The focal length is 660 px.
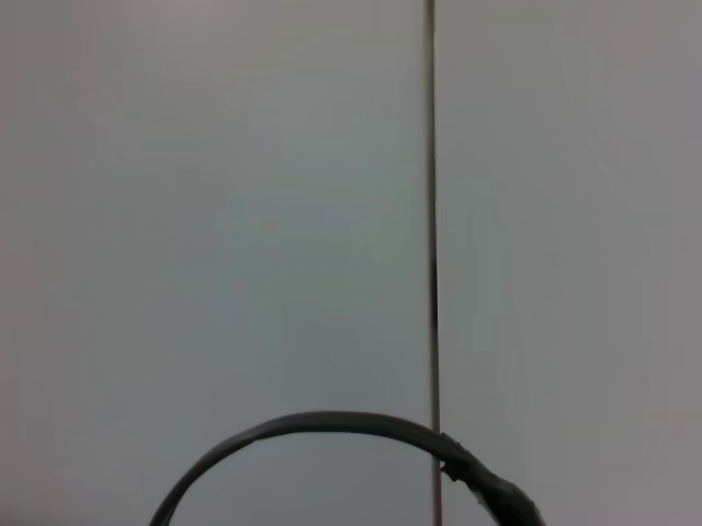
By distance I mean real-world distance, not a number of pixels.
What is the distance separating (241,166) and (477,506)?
0.914 ft

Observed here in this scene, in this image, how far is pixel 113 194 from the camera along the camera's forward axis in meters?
0.499

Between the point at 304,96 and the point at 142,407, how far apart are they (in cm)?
25.5

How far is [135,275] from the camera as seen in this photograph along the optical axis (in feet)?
1.624

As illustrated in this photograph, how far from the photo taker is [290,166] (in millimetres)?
461

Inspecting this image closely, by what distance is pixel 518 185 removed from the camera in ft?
1.366

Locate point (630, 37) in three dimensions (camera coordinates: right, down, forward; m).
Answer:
(0.160, -0.134, 0.396)

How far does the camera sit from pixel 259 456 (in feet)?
1.538

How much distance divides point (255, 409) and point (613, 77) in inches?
12.54

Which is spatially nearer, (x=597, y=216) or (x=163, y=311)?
(x=597, y=216)

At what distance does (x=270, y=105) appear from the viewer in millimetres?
464

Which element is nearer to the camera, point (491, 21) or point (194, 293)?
point (491, 21)

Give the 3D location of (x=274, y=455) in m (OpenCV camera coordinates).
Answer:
(-0.058, 0.133, 0.466)

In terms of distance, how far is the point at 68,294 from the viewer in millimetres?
511

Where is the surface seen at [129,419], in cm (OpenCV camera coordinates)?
(-17.0, 11.5, 49.7)

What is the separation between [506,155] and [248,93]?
0.184 m

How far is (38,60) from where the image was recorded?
51.6cm

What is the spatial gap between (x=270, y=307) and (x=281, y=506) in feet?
0.455

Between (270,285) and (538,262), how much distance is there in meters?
0.182

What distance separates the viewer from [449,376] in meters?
0.431
